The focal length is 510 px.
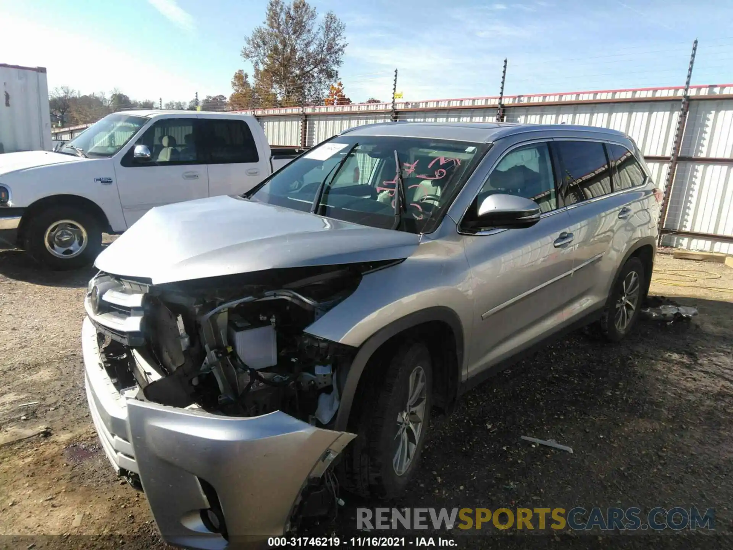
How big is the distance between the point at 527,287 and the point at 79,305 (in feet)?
14.4

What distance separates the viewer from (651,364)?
4.47 metres

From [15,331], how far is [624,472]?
15.9 feet

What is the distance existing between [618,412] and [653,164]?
784 centimetres

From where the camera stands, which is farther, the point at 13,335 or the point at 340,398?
the point at 13,335

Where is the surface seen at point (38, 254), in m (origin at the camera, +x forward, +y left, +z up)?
(6.02, 3.87, 0.25)

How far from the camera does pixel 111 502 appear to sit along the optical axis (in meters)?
2.53

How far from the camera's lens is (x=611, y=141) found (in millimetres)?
4492

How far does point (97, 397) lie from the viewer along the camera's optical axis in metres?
2.21

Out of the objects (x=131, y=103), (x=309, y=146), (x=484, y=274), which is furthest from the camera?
(x=131, y=103)

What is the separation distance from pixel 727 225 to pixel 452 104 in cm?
626

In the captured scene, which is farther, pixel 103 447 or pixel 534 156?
pixel 534 156

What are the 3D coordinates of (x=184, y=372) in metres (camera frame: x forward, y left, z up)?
(2.15, 0.76, -0.41)

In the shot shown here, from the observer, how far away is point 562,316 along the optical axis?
375 centimetres

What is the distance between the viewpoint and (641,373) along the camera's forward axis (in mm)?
4277

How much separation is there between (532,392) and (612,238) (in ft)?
4.74

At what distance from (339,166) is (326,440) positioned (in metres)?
2.11

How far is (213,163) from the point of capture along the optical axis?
714 cm

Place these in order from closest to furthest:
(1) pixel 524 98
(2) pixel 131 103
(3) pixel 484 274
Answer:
(3) pixel 484 274
(1) pixel 524 98
(2) pixel 131 103

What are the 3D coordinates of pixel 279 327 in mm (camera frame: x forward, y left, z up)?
(2299, 391, -236)

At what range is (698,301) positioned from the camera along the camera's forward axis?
6.41 meters

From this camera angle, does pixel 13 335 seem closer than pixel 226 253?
No

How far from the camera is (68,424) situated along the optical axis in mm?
3143
